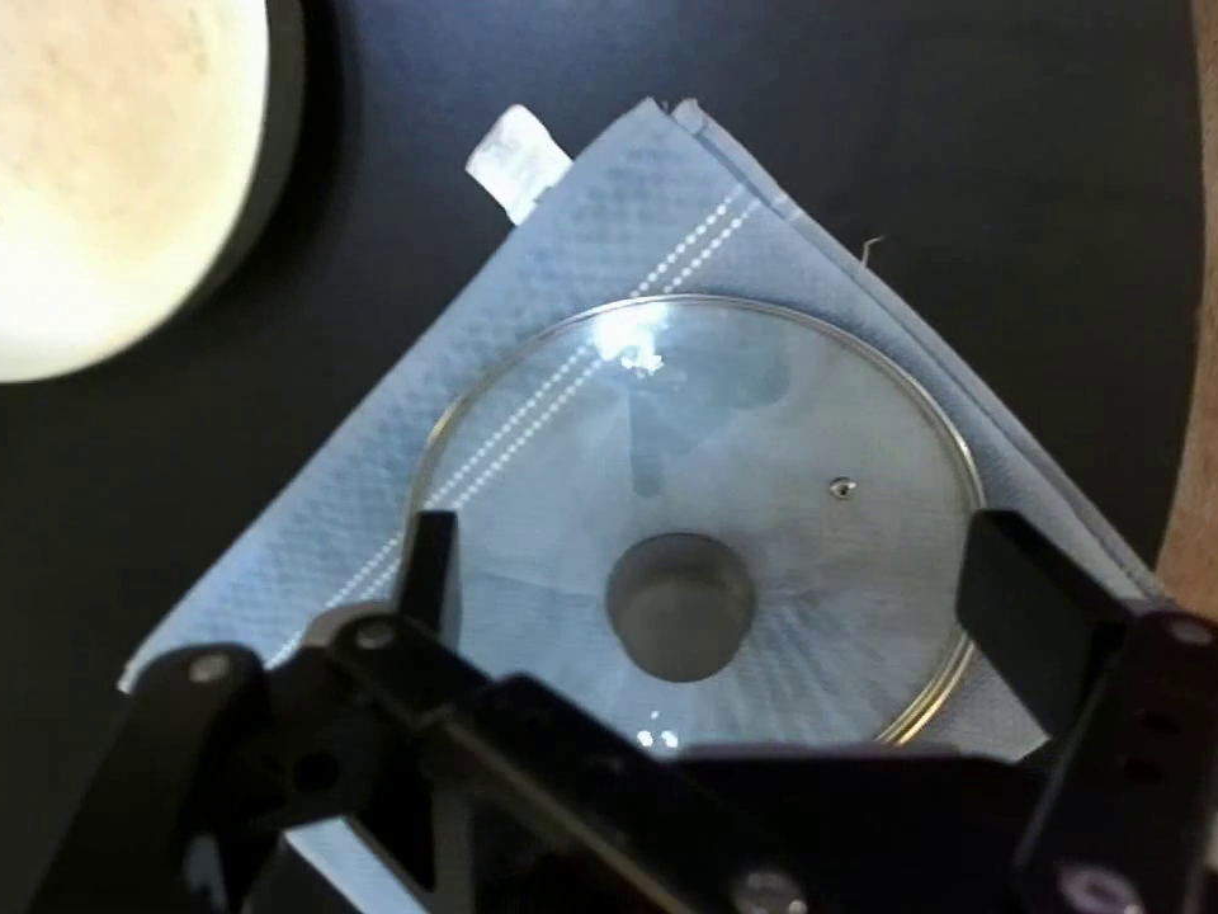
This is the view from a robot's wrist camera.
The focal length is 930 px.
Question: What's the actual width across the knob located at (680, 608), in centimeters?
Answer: 6.8 centimeters

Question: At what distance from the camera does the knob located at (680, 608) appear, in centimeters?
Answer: 40.4 centimeters

